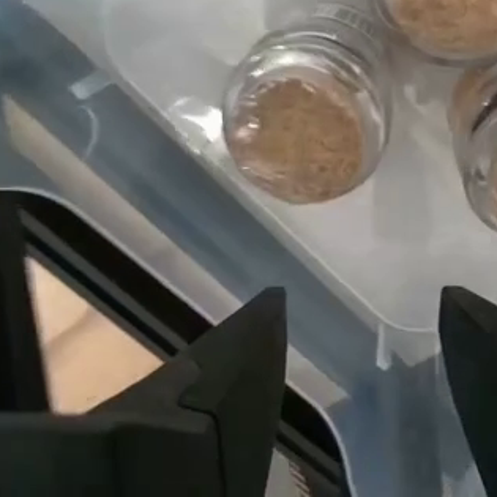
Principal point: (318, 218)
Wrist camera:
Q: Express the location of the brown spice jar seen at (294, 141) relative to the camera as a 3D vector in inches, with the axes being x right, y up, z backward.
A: (-0.2, 0.7, -4.4)
